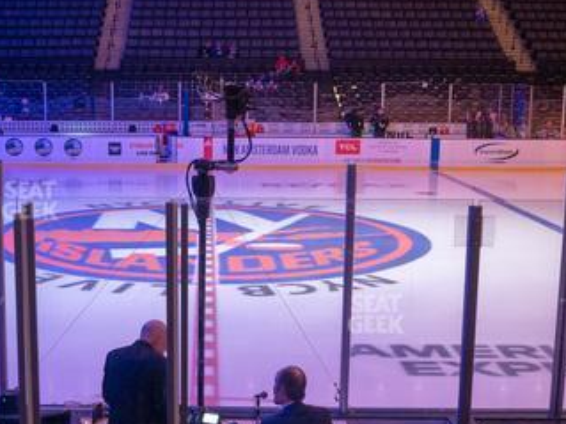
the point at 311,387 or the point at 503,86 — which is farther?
the point at 503,86

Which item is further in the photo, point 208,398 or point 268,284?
point 268,284

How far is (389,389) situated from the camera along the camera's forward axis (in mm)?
7284

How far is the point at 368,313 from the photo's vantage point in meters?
9.54

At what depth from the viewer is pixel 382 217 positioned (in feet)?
47.8

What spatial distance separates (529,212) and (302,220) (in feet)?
14.5

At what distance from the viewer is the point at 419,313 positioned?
370 inches

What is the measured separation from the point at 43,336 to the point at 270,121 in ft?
44.1

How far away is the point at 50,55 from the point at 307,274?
652 inches

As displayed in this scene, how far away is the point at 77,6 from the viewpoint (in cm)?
2799

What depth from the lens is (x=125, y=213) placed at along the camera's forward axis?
47.9 ft

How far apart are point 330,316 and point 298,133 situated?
12.1 m

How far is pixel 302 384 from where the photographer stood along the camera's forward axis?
17.0 feet

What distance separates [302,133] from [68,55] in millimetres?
7981

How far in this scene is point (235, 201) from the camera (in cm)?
609

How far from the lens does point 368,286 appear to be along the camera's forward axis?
34.4ft

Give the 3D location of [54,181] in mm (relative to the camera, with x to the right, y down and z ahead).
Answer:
(-4221, -559, 17120)

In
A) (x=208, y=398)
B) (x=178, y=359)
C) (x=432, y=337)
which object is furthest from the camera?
(x=432, y=337)

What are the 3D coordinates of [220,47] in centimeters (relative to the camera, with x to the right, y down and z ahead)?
(-170, -449, 2567)

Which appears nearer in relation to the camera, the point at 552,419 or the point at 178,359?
the point at 178,359

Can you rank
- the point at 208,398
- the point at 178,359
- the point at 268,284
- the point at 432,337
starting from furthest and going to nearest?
the point at 268,284, the point at 432,337, the point at 208,398, the point at 178,359

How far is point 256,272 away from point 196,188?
17.6ft

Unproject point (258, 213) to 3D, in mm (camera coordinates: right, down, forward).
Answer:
(-405, 30, 15178)
